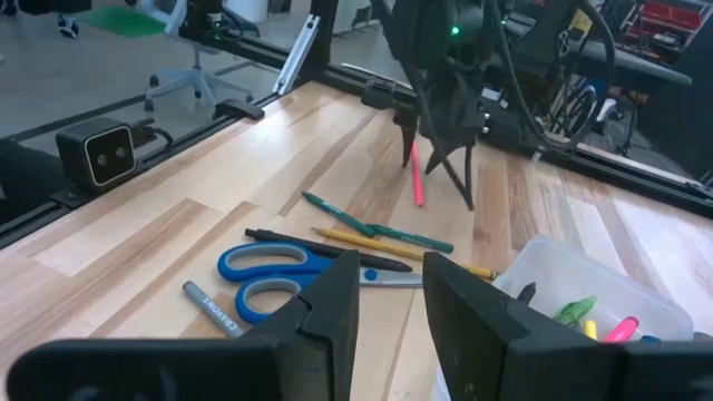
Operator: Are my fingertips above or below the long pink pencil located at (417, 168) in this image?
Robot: Below
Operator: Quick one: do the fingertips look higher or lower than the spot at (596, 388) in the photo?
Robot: Higher
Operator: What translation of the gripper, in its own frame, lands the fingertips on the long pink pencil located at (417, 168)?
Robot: Right by 2.6 inches, down by 2.7 inches, forward by 14.4 inches
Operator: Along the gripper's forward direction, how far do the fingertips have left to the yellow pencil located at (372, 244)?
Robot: Roughly 8.0 inches
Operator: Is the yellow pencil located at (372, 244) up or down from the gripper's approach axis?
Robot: Down
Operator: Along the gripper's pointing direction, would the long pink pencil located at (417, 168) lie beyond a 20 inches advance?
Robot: No
